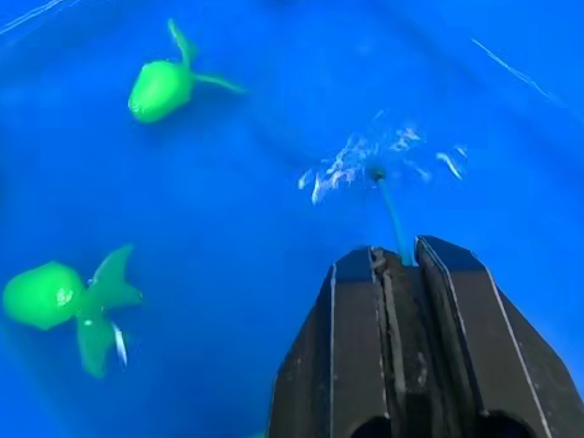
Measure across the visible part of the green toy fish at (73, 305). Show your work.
Actual size ≈ 3.0 cm
Edges: (65, 265), (88, 372)
Apparent size = √((88 − 65)² + (372 − 265)²) = 109 px
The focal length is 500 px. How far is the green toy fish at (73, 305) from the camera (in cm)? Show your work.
Distance from the camera = focal length × actual size / apparent size = 500 × 3.0 / 109 = 13.8 cm
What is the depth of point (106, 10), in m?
0.17
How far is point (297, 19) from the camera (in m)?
0.17
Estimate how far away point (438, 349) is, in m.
0.07
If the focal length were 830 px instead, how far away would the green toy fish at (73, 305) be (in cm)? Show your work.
Distance from the camera = focal length × actual size / apparent size = 830 × 3.0 / 109 = 22.8 cm
